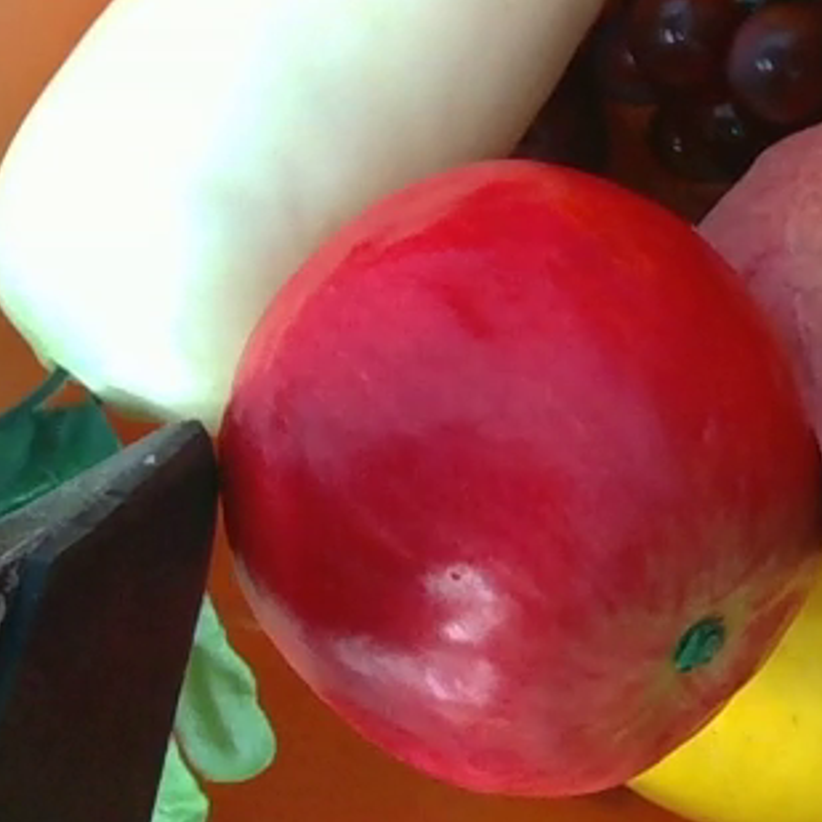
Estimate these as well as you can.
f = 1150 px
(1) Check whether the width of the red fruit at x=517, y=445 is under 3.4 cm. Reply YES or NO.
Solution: NO
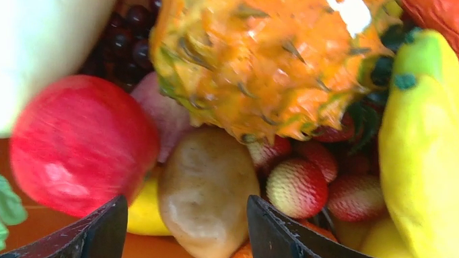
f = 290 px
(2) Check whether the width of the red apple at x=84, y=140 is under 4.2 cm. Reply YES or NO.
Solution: NO
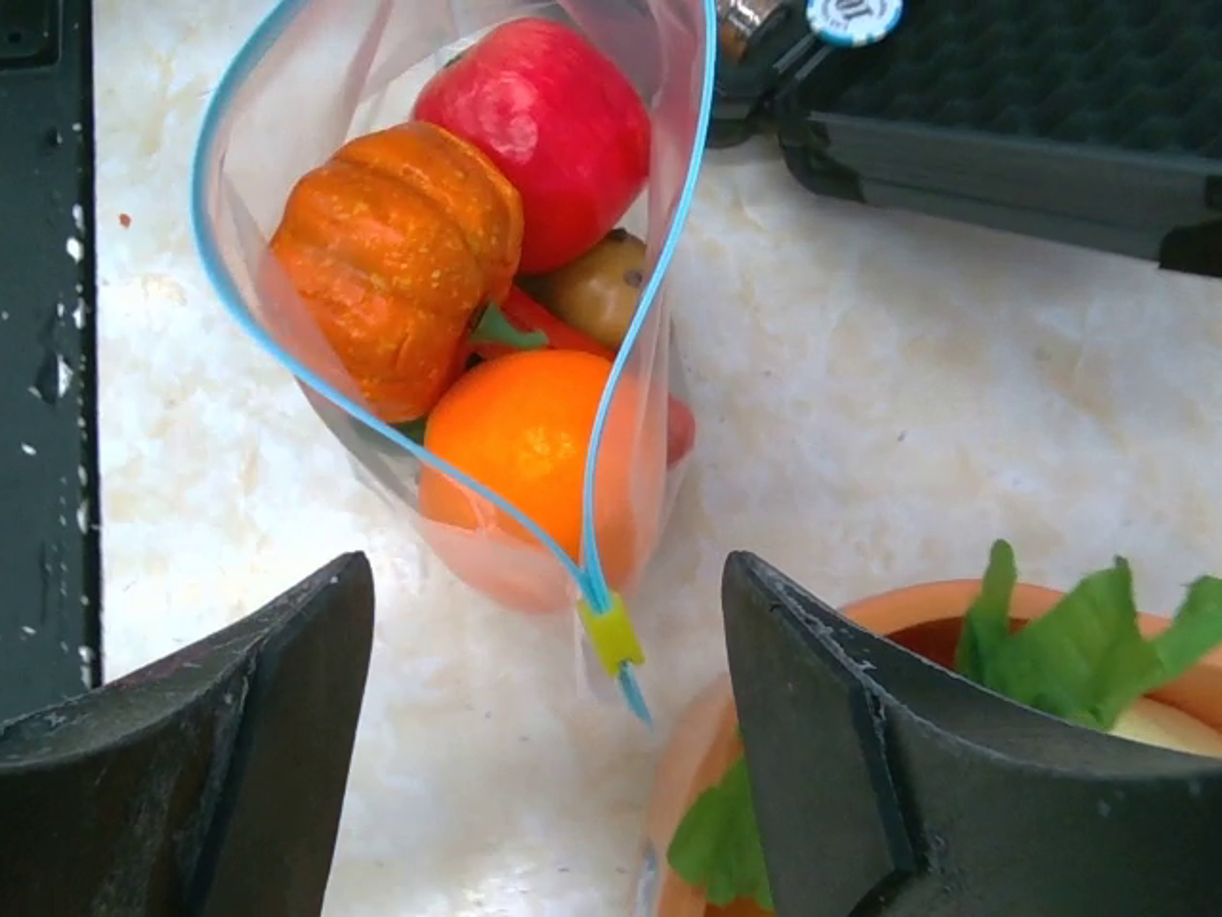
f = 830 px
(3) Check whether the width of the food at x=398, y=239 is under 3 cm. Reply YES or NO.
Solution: NO
